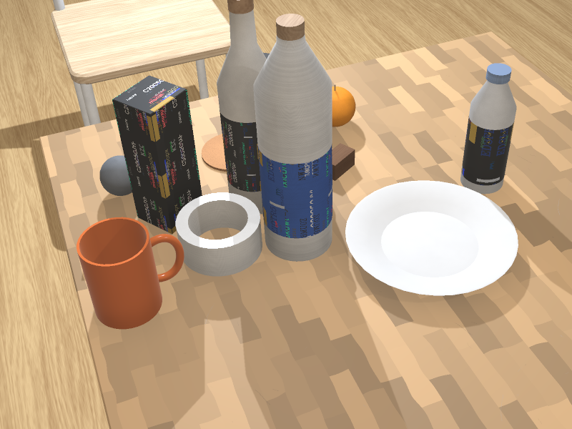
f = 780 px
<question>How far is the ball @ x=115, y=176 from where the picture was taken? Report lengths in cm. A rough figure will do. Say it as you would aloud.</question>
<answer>One hundred six centimetres.</answer>
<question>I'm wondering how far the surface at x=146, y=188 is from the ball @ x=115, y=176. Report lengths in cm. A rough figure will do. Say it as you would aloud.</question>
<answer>Eight centimetres.</answer>
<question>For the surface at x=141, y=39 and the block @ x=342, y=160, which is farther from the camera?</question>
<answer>The surface at x=141, y=39.</answer>
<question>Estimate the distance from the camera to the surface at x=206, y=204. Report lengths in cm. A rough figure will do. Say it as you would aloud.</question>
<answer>One hundred one centimetres.</answer>
